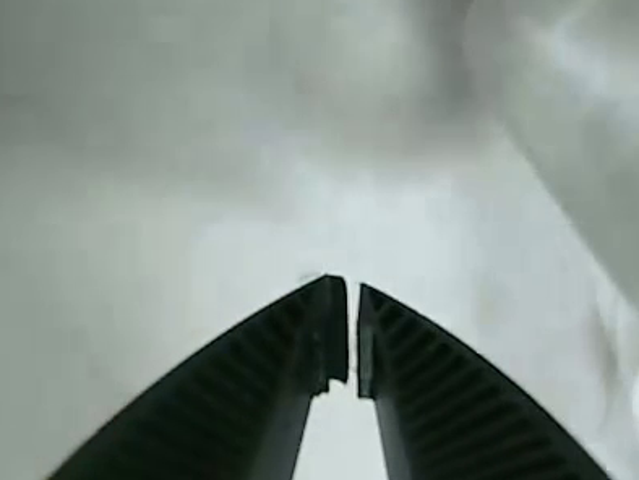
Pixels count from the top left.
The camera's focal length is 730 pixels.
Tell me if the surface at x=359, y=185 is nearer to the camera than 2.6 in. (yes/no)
no
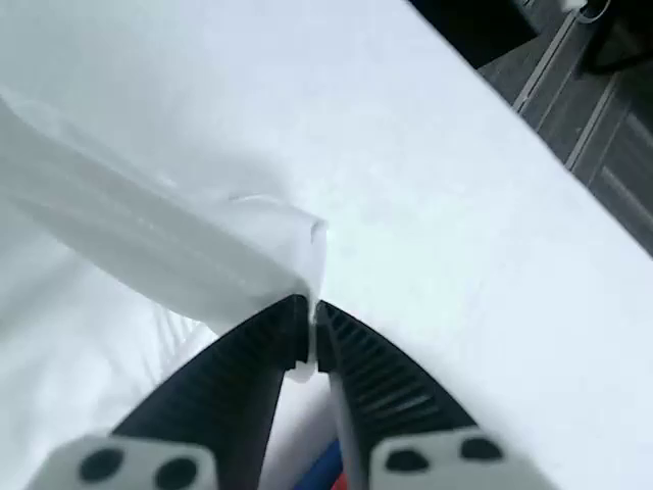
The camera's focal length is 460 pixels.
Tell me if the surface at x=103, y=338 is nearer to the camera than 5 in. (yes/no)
no
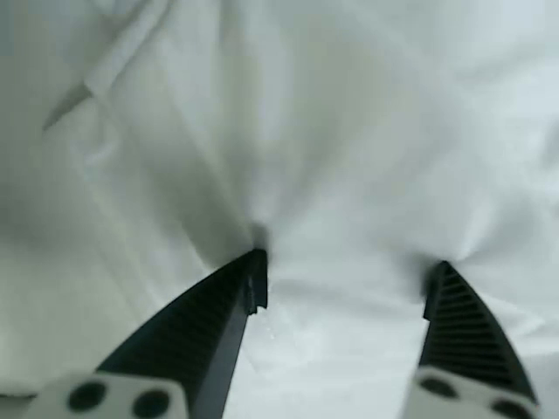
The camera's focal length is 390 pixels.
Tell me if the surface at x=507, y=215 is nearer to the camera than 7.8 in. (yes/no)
yes
